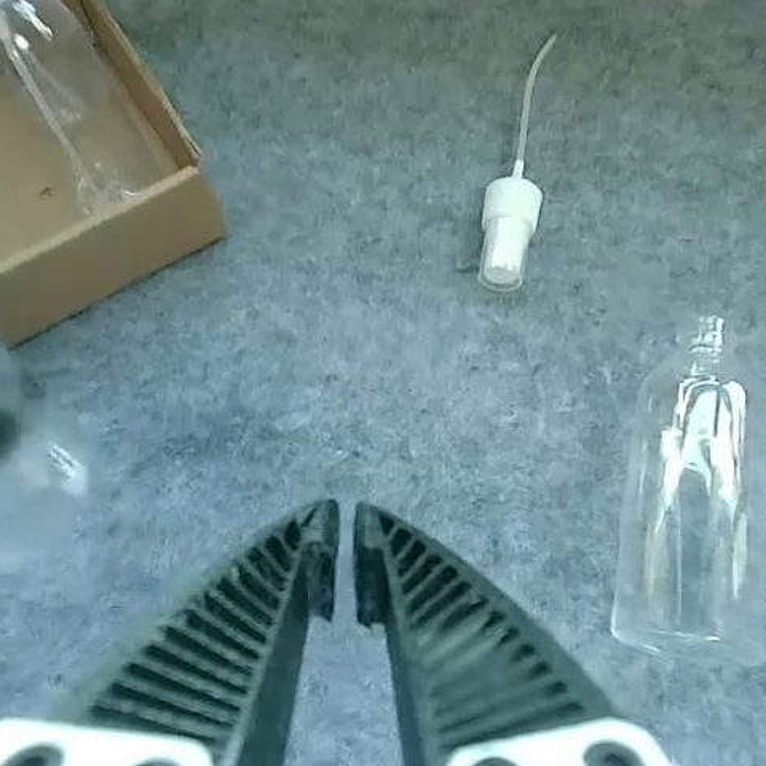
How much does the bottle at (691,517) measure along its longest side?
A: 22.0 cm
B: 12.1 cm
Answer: B
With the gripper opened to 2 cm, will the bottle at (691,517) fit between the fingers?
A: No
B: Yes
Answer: A
